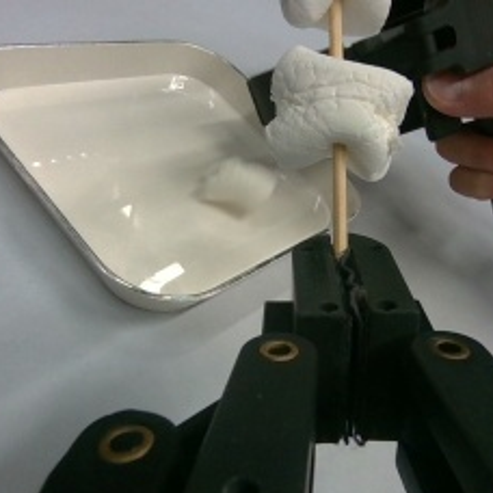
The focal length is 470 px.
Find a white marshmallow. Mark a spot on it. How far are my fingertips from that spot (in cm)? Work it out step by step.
Where the fingertips would meet: at (331, 291), depth ≈ 11.4 cm
White marshmallow: at (340, 100), depth ≈ 12.5 cm
Ahead = object depth - fingertip depth = 12.5 - 11.4 = 1.1 cm
Right of the fingertips ≈ 0.3 cm
Down from the fingertips ≈ -5.0 cm
Total distance = √(ahead² + right² + down²) = √(1.1² + 0.3² + (-5.0)²) = 5.1 cm
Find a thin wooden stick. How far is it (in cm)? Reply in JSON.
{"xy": [340, 150], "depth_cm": 13.0}
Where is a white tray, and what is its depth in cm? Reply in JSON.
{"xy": [115, 120], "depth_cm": 23.5}
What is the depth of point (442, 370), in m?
0.067
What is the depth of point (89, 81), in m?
0.244
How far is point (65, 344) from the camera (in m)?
0.156
